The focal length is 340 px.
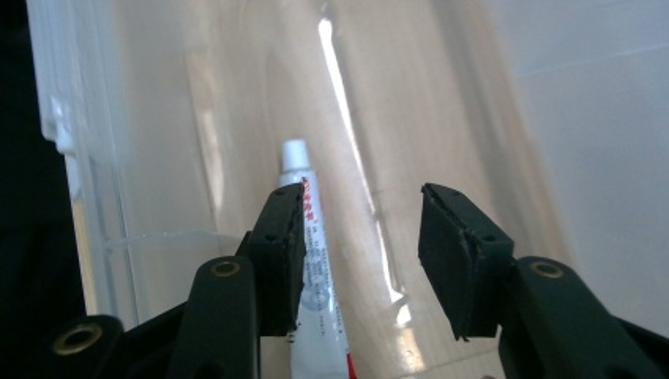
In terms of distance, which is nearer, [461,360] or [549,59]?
[461,360]

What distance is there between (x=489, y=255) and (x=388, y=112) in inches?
6.06

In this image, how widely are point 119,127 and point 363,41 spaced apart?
156 mm

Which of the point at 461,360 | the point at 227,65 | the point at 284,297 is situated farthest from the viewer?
the point at 227,65

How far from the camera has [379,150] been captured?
206 millimetres

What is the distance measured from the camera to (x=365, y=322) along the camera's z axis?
7.41 inches

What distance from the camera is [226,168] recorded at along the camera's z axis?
198 millimetres

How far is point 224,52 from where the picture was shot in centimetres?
21.0

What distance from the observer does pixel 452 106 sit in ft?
0.704

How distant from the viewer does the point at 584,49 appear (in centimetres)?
23.0

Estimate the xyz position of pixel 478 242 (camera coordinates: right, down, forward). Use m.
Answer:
(0.030, 0.011, 0.070)

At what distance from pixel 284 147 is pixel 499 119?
13.6 cm

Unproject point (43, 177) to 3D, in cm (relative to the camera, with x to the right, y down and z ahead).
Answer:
(-17.3, -0.7, 20.2)

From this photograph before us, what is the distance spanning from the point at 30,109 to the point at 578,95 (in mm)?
350

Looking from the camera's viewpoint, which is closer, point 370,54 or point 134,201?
point 134,201

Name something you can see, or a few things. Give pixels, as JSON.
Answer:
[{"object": "white tube", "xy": [316, 267]}]

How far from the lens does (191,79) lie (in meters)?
0.206

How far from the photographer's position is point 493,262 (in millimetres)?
70
